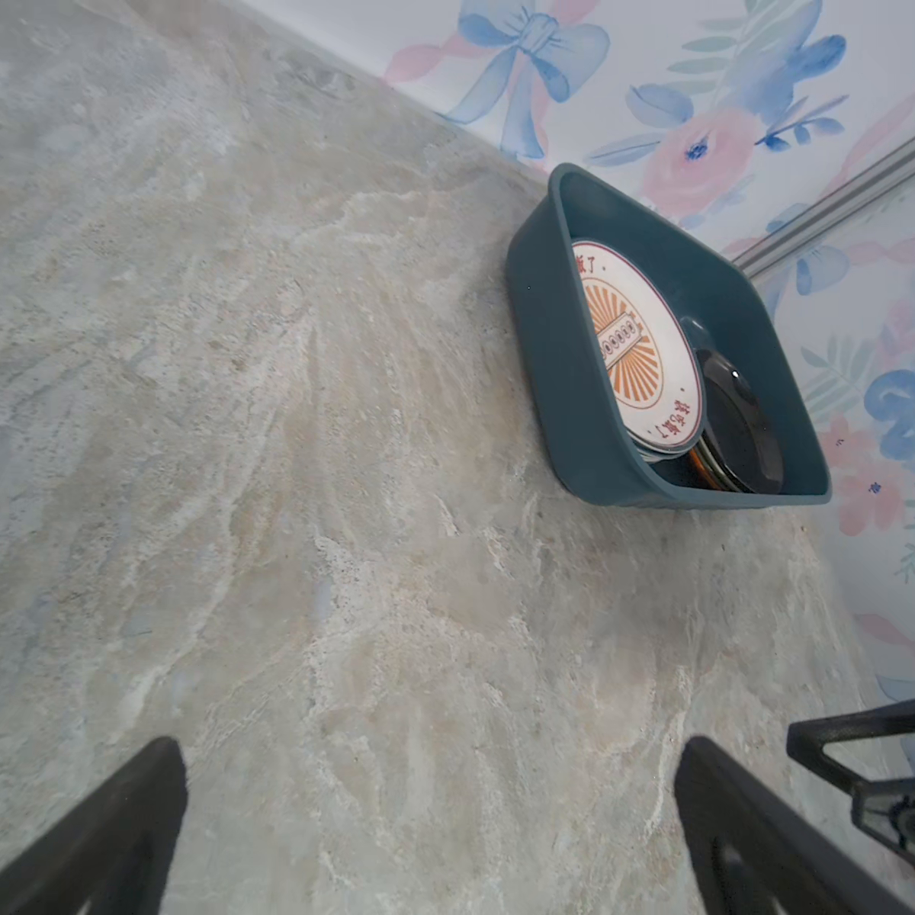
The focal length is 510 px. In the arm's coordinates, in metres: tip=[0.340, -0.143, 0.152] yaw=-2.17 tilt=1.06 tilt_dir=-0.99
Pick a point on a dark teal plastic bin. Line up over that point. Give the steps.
Dark teal plastic bin: pixel (603, 471)
Going straight down, the gripper lands at: (234, 749)
Offset right in the picture ~ 0.192 m
Offset up in the picture ~ 0.147 m
Picture right, in the arm's axes = (cos(yaw), sin(yaw)) = (cos(-2.17), sin(-2.17)) = (-0.564, -0.826)
Picture up, in the arm's axes = (-sin(yaw), cos(yaw)) = (0.826, -0.564)
Move = offset right * picture right + offset up * picture up = 0.192 * (-0.564, -0.826) + 0.147 * (0.826, -0.564) = (0.013, -0.241) m
New position = tip + move = (0.340, -0.143) + (0.013, -0.241) = (0.353, -0.384) m
Distance to move = sqrt(0.013**2 + (-0.241)**2) = 0.241 m
Already lined up (within 0.02 m)? 0.241 >= 0.02, so no
